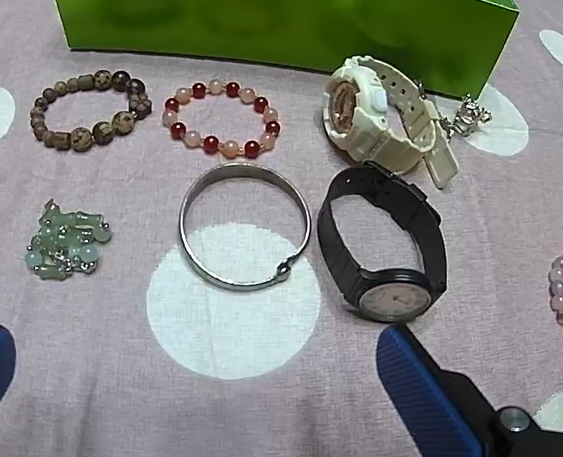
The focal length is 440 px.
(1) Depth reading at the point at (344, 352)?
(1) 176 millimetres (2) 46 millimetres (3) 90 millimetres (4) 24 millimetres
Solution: 1
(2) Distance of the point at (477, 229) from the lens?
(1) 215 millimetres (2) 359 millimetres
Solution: 1
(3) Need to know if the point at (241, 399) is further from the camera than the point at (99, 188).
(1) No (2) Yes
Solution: 1
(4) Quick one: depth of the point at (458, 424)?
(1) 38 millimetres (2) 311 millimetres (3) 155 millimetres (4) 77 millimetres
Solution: 4
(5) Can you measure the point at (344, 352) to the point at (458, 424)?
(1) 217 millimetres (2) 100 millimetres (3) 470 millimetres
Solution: 2
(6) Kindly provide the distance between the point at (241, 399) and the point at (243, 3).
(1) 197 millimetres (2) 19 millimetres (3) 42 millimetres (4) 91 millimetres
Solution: 1
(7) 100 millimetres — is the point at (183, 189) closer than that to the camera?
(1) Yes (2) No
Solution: 2
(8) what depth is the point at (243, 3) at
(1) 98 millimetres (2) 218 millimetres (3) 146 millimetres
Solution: 2
